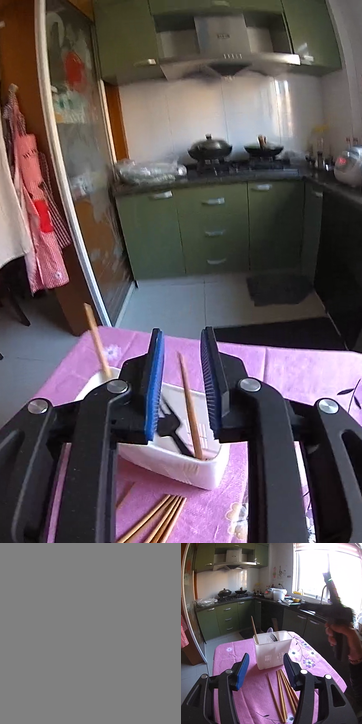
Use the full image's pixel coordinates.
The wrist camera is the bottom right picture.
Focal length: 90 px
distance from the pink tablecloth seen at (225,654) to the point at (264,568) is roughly 2371 millimetres
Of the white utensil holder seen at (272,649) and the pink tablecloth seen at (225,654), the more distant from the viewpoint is the pink tablecloth.
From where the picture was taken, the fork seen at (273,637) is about 338 millimetres away.
